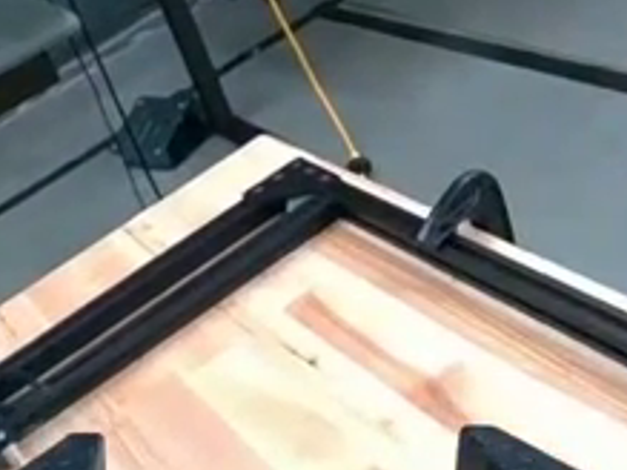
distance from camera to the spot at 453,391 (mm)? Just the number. 565
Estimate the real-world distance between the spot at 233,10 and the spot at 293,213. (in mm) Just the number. 3096
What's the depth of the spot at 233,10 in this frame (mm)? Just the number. 3709
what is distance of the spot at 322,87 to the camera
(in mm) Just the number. 2937
